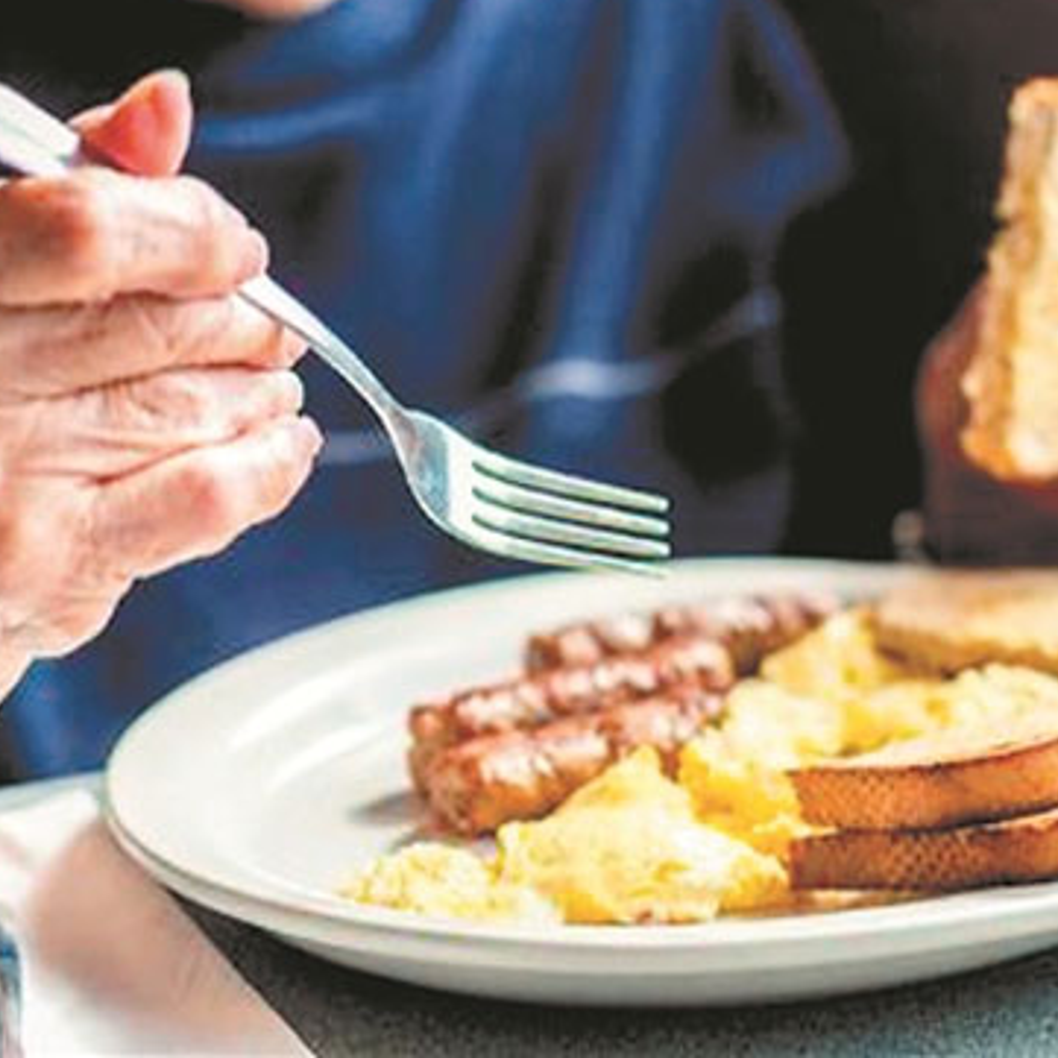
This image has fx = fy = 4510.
**Question:** What's the camera's distance to the toast slice seen at [1024, 836] in inches?
**Answer:** roughly 36.2 in

**Question:** Need depth of the metal fork seen at [417, 441] from the camera. I need it in inches.
**Answer:** roughly 38.3 in

**Question:** Please, the length of the scrambled egg seen at [707, 798] in inches?
**Answer:** roughly 6.1 in

